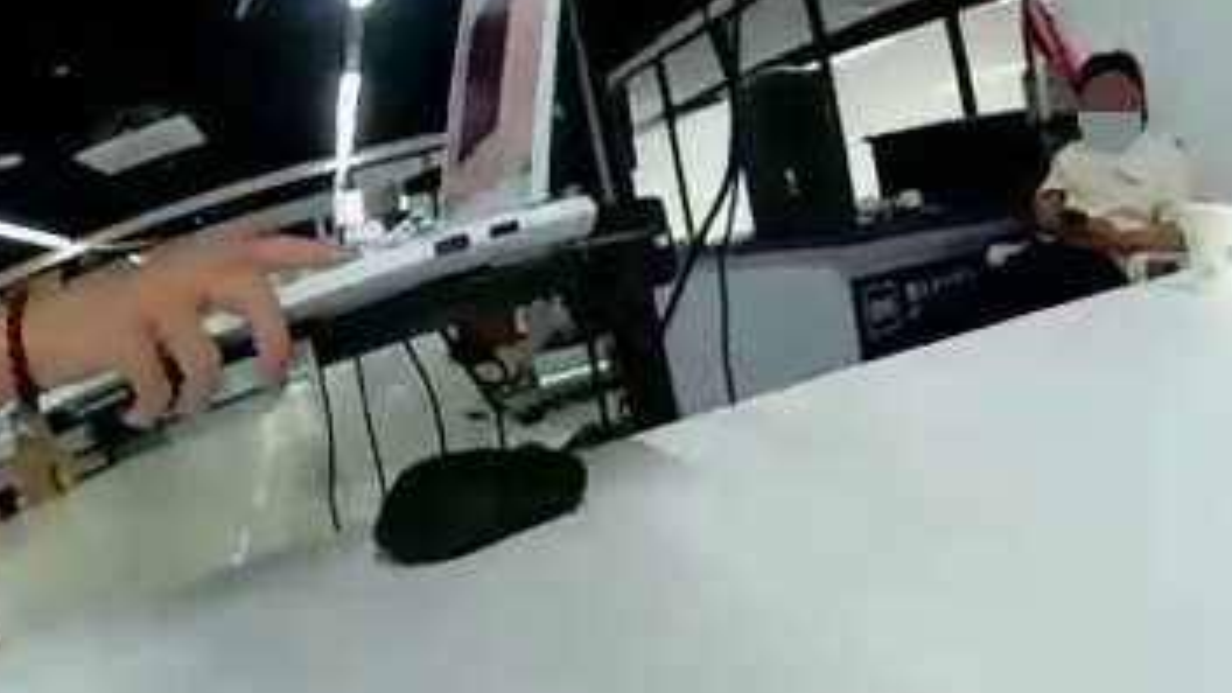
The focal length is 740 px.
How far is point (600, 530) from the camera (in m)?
0.303
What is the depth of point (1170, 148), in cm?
166.2
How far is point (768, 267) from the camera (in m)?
2.249
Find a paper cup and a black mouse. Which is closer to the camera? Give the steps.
Paper cup: pixel (1212, 246), depth ~ 53.9 cm
Black mouse: pixel (481, 495), depth ~ 31.8 cm
Depths: 31.8 < 53.9
Closer to the camera: black mouse
